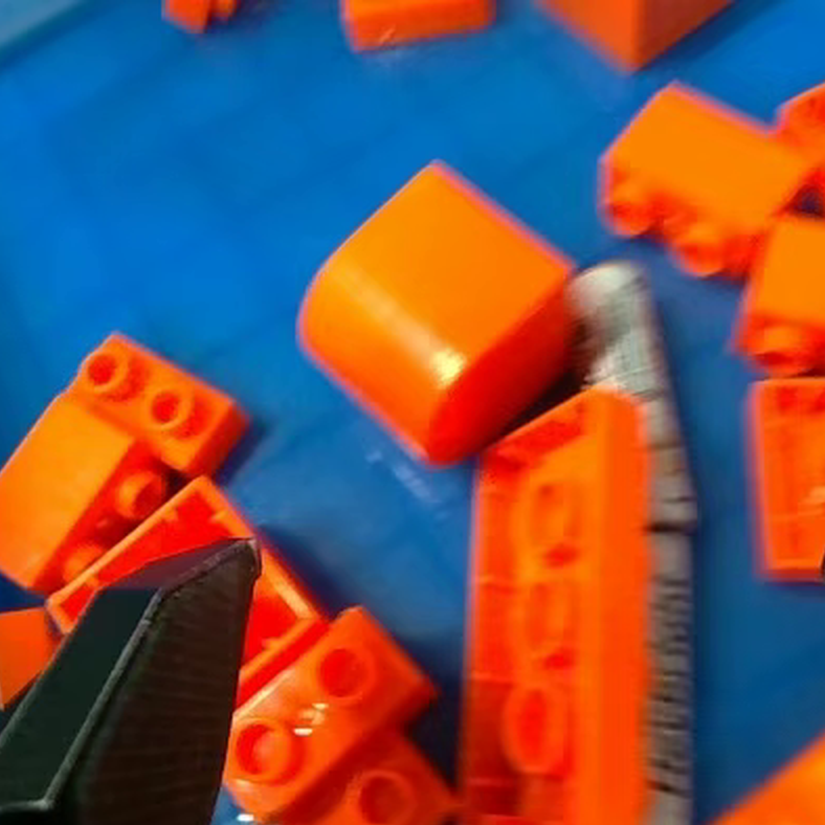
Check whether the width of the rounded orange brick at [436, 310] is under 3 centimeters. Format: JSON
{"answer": false}

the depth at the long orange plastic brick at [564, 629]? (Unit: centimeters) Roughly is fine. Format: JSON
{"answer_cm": 12}

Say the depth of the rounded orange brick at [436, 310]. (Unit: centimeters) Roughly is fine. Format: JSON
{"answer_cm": 13}

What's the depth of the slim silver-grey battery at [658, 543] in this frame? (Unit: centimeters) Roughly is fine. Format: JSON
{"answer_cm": 13}

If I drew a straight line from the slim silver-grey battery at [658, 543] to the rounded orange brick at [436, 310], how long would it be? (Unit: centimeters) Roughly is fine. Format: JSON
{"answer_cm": 5}

